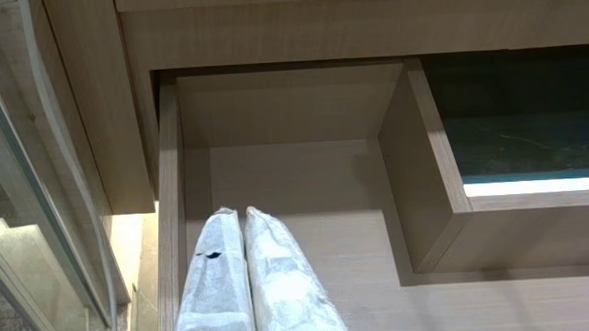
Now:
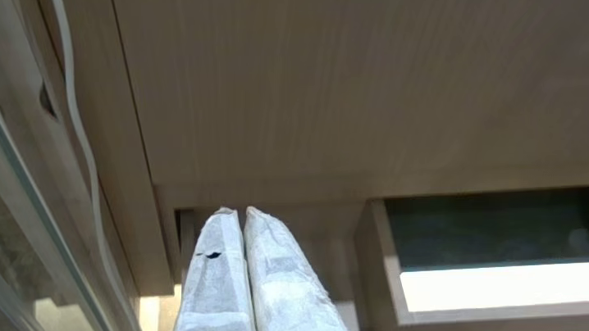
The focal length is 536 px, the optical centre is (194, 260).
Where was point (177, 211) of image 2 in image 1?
[155, 74]
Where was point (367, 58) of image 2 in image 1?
out of view
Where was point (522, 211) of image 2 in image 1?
[585, 115]
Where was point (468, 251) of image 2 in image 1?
[521, 159]
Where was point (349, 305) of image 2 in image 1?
[377, 215]
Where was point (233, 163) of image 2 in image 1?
out of view
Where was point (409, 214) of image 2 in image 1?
[445, 119]
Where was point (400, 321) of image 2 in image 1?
[452, 210]
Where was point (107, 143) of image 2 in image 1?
out of view
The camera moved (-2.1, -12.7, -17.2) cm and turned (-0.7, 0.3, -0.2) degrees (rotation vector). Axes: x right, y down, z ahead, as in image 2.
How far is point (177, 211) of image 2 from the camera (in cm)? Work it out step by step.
In image 1: (155, 74)
Lens distortion: small
With the camera's turn undone = (155, 74) rotated by (0.7, -0.3, 0.2) degrees = (153, 66)
Parallax in y = 66 - 211 = -145 px
Pixels from centre = 66 - 260 = -194 px
Depth = (focal length * move down - pixels from centre * move ahead) / parallax = (536 * (-12.7) - (-194) * (-17.2)) / (-145) = (-6807.2 - 3336.8) / (-145) = -10144 / (-145) = 70.0 cm
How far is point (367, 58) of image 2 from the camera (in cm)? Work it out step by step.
In image 1: out of view, so can't triangulate
Depth: about 48.0 cm
